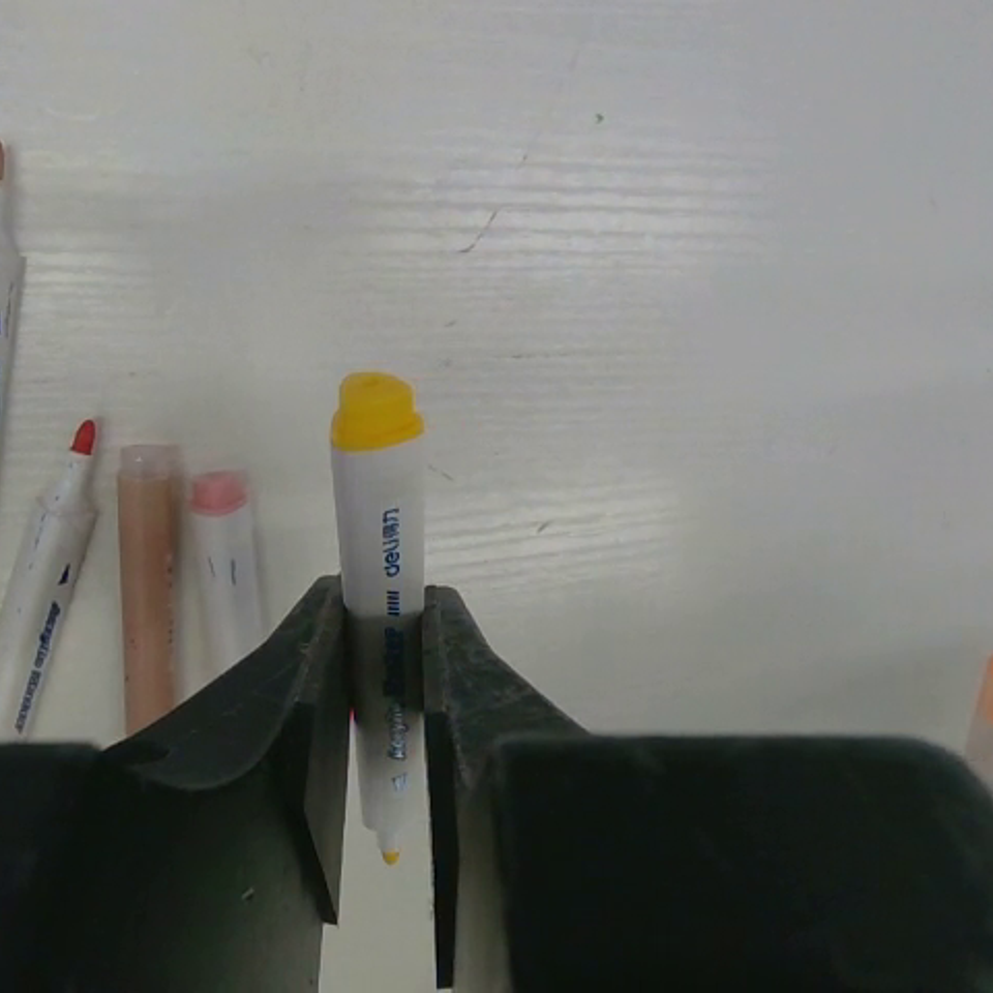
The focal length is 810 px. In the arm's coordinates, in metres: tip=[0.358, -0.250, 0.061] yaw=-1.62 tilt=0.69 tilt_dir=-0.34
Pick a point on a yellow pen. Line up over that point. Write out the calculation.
Yellow pen: at (381, 528)
Spot straight below the gripper: (390, 596)
Offset right in the image ≈ -0.007 m
Offset up in the image ≈ 0.020 m
Image right, in the arm's axes = (cos(yaw), sin(yaw)) = (cos(-1.62), sin(-1.62)) = (-0.049, -0.999)
Image up, in the arm's axes = (-sin(yaw), cos(yaw)) = (0.999, -0.049)
Move = offset right · image right + offset up · image up = -0.007 · (-0.049, -0.999) + 0.020 · (0.999, -0.049) = (0.020, 0.006) m
Target = tip + move = (0.358, -0.250) + (0.020, 0.006) = (0.378, -0.244) m
Distance to move = √(0.020² + 0.006²) = 0.021 m
Lined up before the move (within 0.02 m)? 0.021 ≥ 0.02, so no
